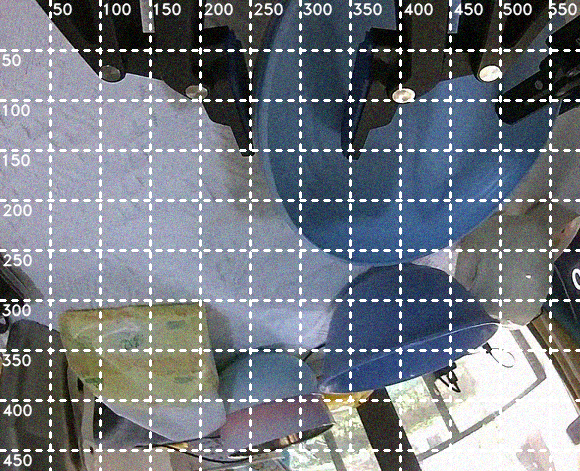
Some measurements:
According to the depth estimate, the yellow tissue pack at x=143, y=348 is 183 mm from the camera.
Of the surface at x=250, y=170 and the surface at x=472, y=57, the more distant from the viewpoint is the surface at x=250, y=170.
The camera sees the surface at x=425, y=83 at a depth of 68 mm.
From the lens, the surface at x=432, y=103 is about 136 mm away.
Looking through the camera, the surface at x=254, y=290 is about 224 mm away.
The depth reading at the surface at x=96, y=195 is 130 mm.
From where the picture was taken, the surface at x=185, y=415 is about 198 mm away.
